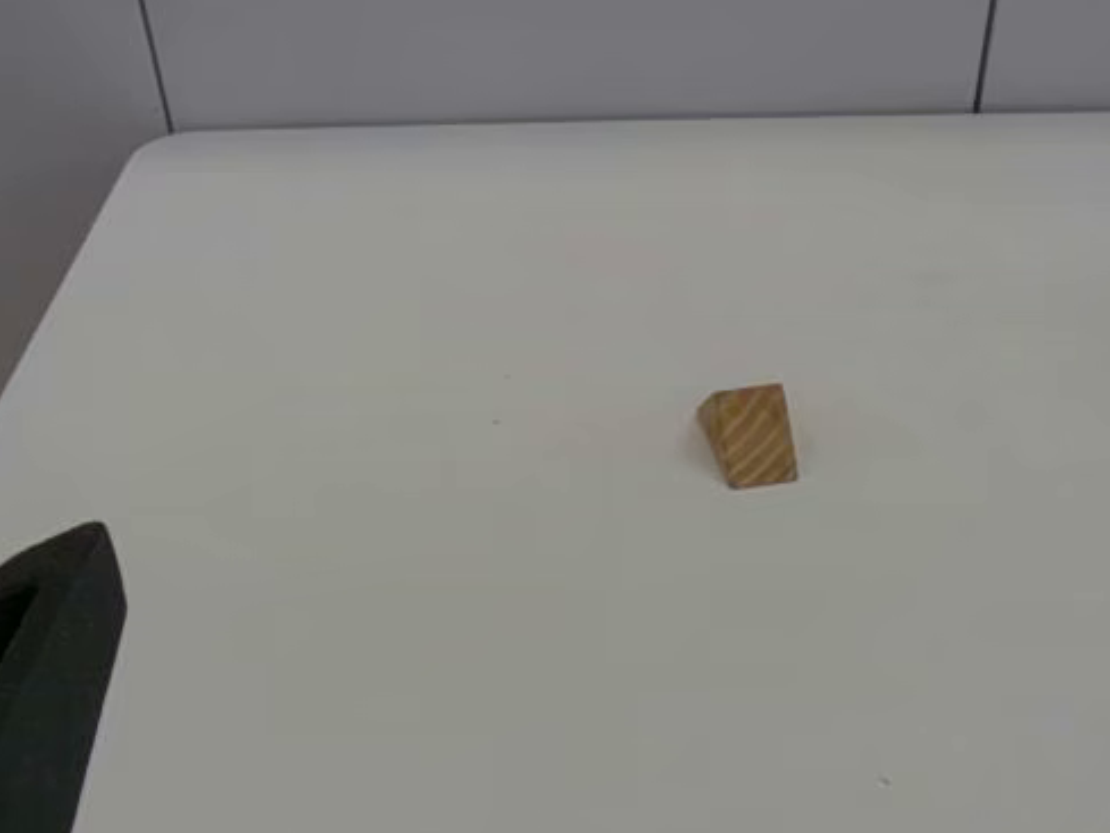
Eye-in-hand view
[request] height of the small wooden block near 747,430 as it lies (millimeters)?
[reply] Approx. 20 millimeters.
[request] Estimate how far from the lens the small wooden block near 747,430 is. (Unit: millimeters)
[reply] Approx. 508 millimeters.
